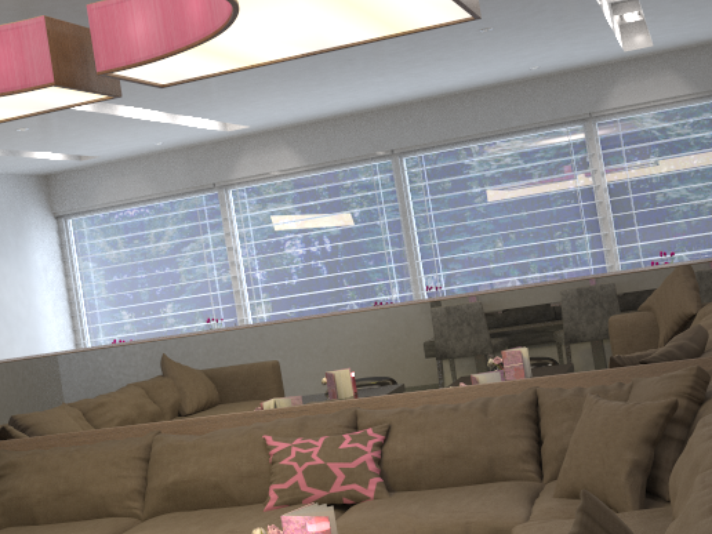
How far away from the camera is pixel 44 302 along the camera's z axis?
461 inches

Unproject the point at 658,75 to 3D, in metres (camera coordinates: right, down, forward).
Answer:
(2.55, -1.62, 10.45)

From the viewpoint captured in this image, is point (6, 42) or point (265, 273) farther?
point (265, 273)

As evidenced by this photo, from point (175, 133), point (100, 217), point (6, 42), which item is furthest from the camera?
point (100, 217)

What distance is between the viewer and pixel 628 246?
34.9 ft

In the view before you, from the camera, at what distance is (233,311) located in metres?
11.8

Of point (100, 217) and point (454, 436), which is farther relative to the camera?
point (100, 217)

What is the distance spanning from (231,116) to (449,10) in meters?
6.34

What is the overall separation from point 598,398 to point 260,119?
7000 millimetres

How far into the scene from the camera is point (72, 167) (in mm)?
11742

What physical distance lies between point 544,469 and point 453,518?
0.51m

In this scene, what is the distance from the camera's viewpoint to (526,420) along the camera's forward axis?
4129mm

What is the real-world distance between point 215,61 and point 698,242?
7487 millimetres

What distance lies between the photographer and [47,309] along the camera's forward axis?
38.5 feet

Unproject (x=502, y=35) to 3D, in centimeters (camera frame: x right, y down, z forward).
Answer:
(97, -153, 809)

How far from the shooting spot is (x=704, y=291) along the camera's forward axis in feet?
13.8

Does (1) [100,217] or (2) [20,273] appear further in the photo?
(1) [100,217]

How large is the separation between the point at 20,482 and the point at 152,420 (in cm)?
56

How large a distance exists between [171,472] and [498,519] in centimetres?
134

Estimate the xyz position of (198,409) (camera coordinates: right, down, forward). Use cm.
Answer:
(-62, 55, 473)

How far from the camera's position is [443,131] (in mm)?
10968

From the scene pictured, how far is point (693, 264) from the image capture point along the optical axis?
421 cm

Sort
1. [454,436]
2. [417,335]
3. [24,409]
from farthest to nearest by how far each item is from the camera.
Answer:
[24,409]
[417,335]
[454,436]
